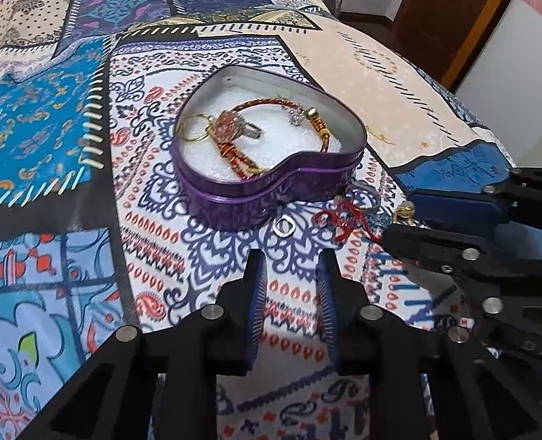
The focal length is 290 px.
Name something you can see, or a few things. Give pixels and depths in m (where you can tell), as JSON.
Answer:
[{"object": "red braided bracelet", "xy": [241, 161]}, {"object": "red knot charm", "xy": [343, 218], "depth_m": 0.147}, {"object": "bedspread", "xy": [37, 146]}, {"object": "purple heart-shaped tin", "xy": [246, 207], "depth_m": 0.122}, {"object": "gold ring", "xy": [192, 127]}]

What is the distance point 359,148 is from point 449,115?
193 millimetres

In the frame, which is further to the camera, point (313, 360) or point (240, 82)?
point (240, 82)

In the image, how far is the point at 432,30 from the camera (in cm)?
136.3

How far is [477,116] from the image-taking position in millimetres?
902

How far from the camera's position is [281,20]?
0.926 feet

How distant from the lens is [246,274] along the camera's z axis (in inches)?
4.09

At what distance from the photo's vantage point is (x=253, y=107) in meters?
0.157

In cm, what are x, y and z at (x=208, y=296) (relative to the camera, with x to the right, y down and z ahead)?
(-2.7, 3.3, 11.9)

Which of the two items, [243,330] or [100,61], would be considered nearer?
[243,330]

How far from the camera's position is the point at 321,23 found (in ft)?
1.021

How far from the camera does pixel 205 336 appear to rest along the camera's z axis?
0.074 m

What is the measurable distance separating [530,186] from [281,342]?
0.497ft

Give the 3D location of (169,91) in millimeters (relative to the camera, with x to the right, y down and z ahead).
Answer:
(-74, -89, 179)

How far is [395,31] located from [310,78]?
7.021ft

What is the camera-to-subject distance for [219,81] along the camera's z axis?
15.9 cm

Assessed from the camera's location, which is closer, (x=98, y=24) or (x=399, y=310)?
(x=399, y=310)

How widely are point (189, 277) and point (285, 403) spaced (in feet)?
0.222
